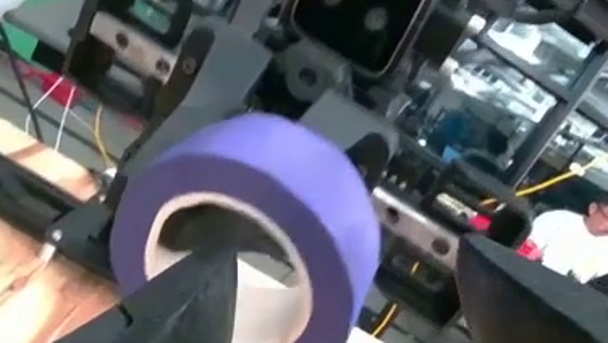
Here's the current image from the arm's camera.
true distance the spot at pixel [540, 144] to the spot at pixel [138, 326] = 333 centimetres.
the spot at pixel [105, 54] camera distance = 21 centimetres.
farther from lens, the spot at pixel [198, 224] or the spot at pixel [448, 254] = The spot at pixel [448, 254].
